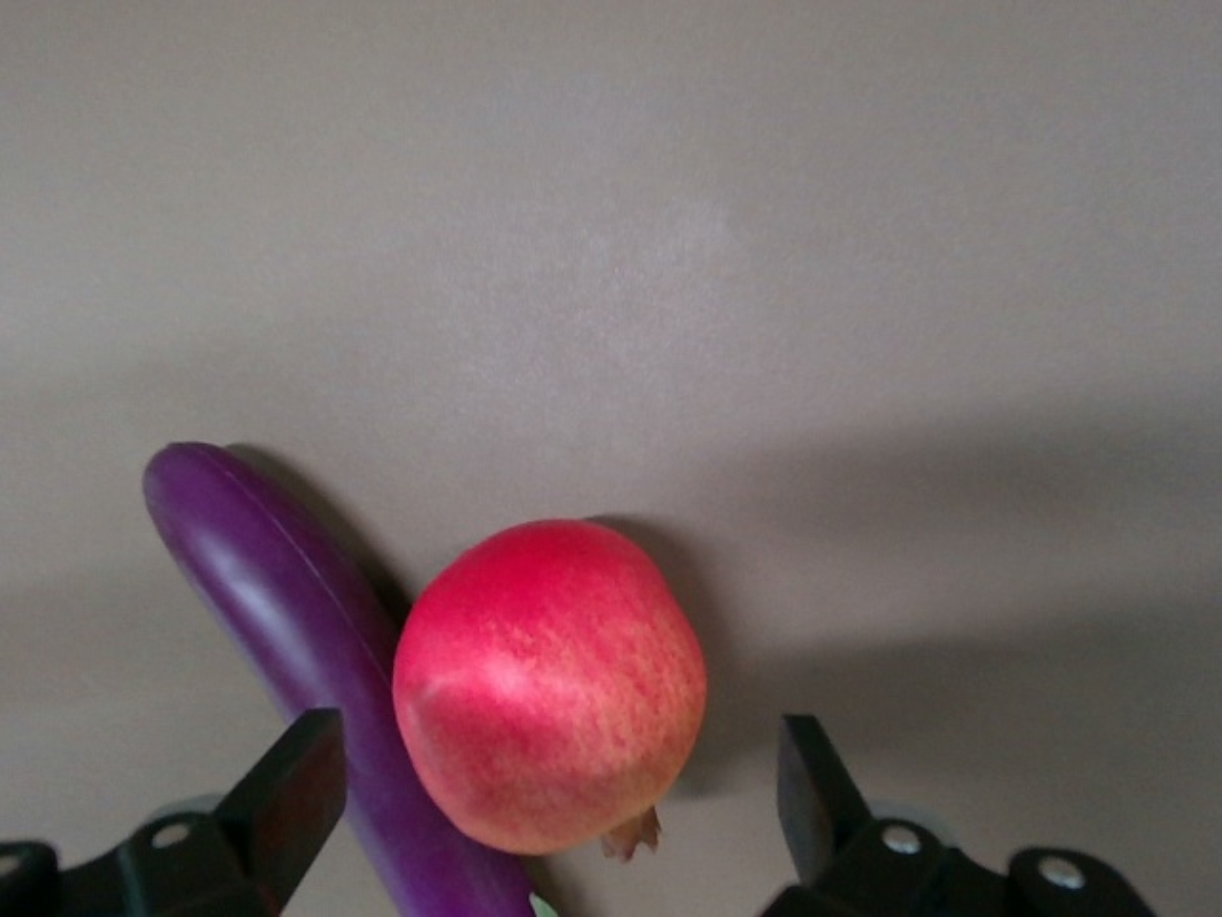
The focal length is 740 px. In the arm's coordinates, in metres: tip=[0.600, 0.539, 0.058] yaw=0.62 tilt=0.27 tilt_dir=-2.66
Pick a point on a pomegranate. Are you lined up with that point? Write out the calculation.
Pomegranate: at (548, 663)
Going straight down, the gripper lands at: (567, 730)
Gap right in the picture ≈ -0.001 m
Gap up in the picture ≈ 0.018 m
Picture right, in the arm's axes = (cos(yaw), sin(yaw)) = (cos(0.62), sin(0.62)) = (0.814, 0.581)
Picture up, in the arm's axes = (-sin(yaw), cos(yaw)) = (-0.581, 0.814)
Move = gap right × picture right + gap up × picture up = -0.001 × (0.814, 0.581) + 0.018 × (-0.581, 0.814) = (-0.011, 0.014) m
Target = tip + move = (0.600, 0.539) + (-0.011, 0.014) = (0.589, 0.553) m
Length of the move = √((-0.011)² + 0.014²) = 0.018 m
Lined up (within 0.02 m)? 0.018 < 0.02, so yes
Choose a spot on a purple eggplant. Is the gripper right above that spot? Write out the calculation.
Purple eggplant: at (291, 597)
Going straight down, the gripper lands at: (567, 730)
Gap right in the picture ≈ -0.091 m
Gap up in the picture ≈ 0.018 m
Picture right, in the arm's axes = (cos(yaw), sin(yaw)) = (cos(0.62), sin(0.62)) = (0.814, 0.581)
Picture up, in the arm's axes = (-sin(yaw), cos(yaw)) = (-0.581, 0.814)
Move = gap right × picture right + gap up × picture up = -0.091 × (0.814, 0.581) + 0.018 × (-0.581, 0.814) = (-0.085, -0.038) m
Target = tip + move = (0.600, 0.539) + (-0.085, -0.038) = (0.515, 0.501) m
Length of the move = √((-0.085)² + (-0.038)²) = 0.093 m
Lined up (within 0.02 m)? 0.093 ≥ 0.02, so no
